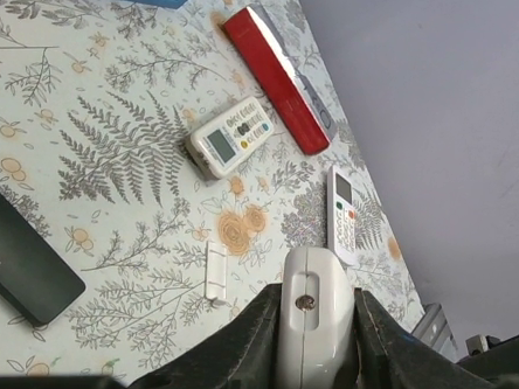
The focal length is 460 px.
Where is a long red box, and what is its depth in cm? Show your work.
Position in the image: (276, 78)
Edge pixels: (238, 12), (327, 148)
Span in the image = sqrt((327 - 238)^2 + (148 - 12)^2) = 163 px
Actual span: about 18.6 cm
Depth = focal length * actual span / span in the image = 460 * 18.6 / 163 = 52.5 cm
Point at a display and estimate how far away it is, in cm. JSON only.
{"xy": [220, 145], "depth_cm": 43.2}
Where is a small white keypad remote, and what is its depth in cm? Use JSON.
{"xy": [341, 209], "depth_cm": 59.7}
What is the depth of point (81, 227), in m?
0.32
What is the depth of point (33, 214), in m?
0.29
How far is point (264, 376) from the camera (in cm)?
9.7
